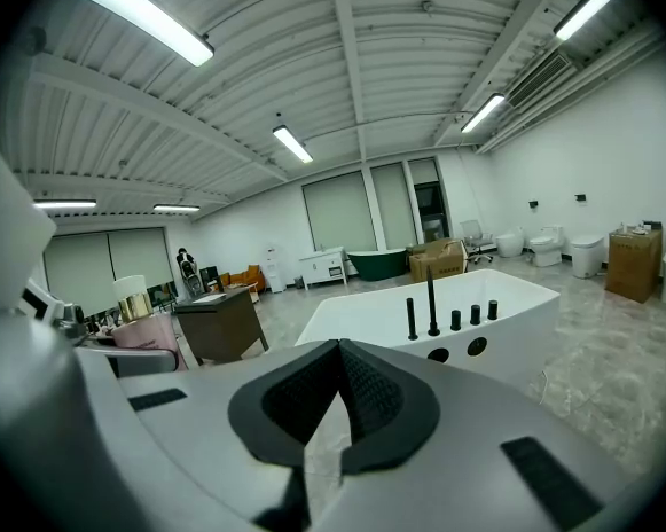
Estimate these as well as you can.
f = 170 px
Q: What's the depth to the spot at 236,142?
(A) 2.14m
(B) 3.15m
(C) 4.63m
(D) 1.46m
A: (A)
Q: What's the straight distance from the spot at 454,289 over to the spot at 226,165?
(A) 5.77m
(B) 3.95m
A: (B)
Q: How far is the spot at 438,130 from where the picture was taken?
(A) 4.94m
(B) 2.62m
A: (B)
